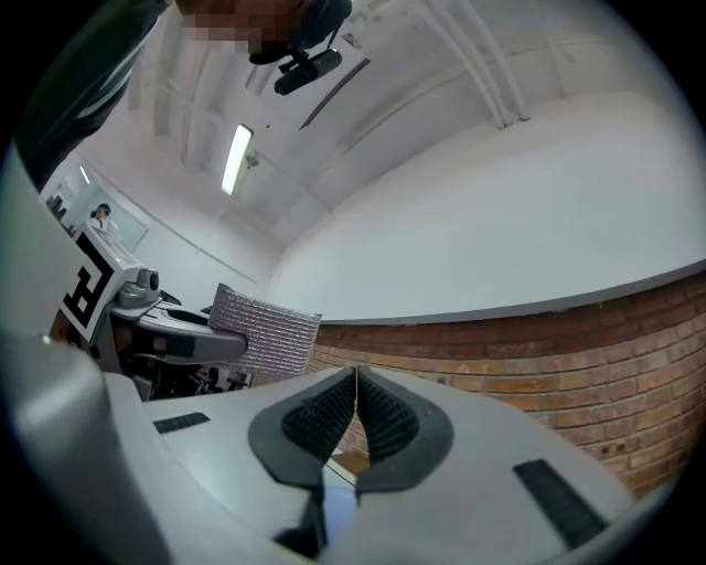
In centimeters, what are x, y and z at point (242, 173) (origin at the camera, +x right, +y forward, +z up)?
(-176.7, 200.7, 168.7)

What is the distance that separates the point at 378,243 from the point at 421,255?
0.375 metres

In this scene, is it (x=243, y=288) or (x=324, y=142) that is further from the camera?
(x=243, y=288)

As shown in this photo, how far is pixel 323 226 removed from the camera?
2.222 meters

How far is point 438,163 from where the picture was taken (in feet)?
3.437

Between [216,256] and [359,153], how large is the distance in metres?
2.932

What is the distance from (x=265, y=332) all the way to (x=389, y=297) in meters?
0.666

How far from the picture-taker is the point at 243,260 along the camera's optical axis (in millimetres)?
2883

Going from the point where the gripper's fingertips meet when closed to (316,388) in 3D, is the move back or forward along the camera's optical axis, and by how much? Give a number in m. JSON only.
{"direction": "back", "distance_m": 0.034}

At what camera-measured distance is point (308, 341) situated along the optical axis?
0.198 metres

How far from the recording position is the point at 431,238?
2.519 feet

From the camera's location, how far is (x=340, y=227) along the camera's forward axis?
1.741 metres

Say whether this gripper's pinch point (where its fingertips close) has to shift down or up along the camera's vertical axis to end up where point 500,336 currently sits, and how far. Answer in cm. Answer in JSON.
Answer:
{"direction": "down", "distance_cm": 14.0}

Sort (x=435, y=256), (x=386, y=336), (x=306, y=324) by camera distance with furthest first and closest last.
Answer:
(x=386, y=336), (x=435, y=256), (x=306, y=324)

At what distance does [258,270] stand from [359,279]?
2.866m

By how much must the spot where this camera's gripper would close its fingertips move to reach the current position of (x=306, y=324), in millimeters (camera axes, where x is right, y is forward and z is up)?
(-55, 91, 1)

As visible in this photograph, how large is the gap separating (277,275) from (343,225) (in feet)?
5.903

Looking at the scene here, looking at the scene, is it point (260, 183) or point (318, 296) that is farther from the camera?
point (260, 183)

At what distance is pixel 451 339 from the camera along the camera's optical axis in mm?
608

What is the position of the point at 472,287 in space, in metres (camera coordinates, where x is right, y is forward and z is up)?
(0.409, 0.518, -0.016)

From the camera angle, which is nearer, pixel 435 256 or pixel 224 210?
pixel 435 256

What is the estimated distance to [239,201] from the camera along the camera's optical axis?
252.1 cm

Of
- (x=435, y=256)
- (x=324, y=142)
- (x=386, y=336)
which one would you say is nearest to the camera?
(x=435, y=256)

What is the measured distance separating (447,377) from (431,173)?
1.291 m

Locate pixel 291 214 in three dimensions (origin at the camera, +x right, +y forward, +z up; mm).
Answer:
(-1090, 2595, 1151)

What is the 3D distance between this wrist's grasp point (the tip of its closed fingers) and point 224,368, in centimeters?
14.4

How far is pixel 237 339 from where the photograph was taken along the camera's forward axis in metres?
0.143
